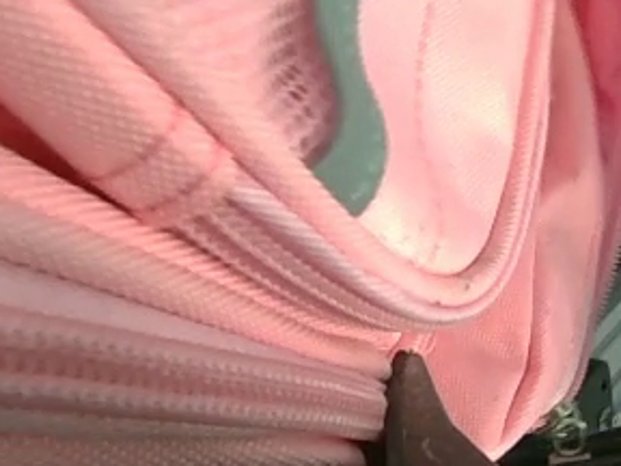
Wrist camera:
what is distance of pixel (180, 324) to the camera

The distance from the camera to pixel (180, 324) is 9.3 cm.

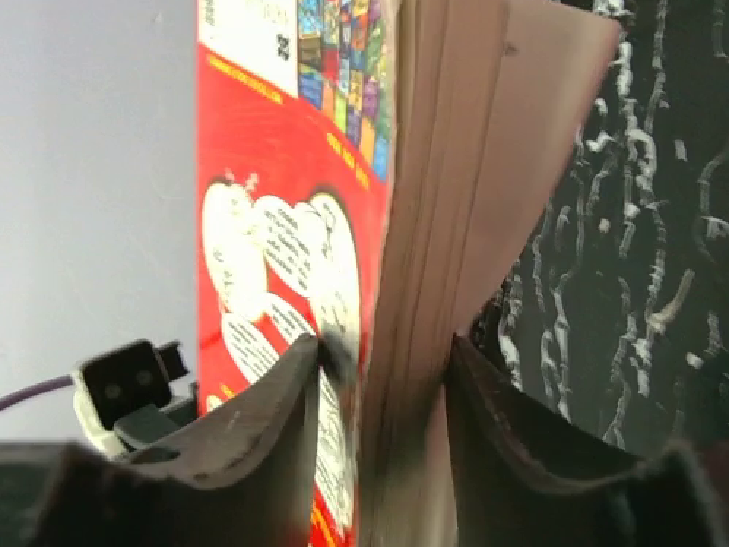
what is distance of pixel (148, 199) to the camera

The distance from the camera to pixel (148, 199) is 65.9 cm.

